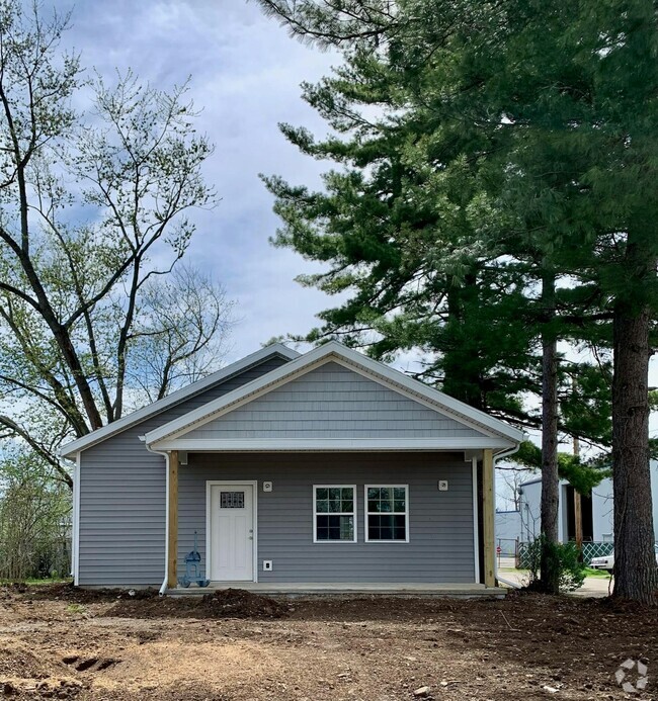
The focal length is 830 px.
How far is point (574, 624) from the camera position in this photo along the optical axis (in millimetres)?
10461

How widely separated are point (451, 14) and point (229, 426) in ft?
24.3

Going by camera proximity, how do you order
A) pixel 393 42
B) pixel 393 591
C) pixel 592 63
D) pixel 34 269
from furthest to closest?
pixel 34 269 > pixel 393 591 > pixel 393 42 > pixel 592 63

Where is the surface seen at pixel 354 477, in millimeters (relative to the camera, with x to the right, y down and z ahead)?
(479, 2367, 15422)

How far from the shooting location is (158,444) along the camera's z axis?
1403 cm

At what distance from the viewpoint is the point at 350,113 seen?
68.2ft

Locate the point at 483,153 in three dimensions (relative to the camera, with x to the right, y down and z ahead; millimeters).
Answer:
(2206, -2821, 11875)

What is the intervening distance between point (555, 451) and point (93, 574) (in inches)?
366

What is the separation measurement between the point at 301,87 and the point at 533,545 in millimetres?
12255

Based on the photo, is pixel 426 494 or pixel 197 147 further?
pixel 197 147

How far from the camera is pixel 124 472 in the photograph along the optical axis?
15.8m

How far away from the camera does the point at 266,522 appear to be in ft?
50.1

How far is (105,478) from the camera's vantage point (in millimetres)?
15781

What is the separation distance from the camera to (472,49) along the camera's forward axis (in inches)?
419

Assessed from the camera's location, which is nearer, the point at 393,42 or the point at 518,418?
the point at 393,42

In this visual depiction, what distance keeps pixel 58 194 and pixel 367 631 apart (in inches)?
692

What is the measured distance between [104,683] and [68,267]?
1862 cm

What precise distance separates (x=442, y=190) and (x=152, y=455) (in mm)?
7449

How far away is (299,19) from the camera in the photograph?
1050cm

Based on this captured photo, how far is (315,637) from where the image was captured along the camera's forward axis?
31.5ft

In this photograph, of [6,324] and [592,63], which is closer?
[592,63]

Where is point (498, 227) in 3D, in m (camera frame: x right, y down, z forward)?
(2.37, -1.73, 11.63)

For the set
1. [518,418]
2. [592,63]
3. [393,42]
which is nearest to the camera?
[592,63]
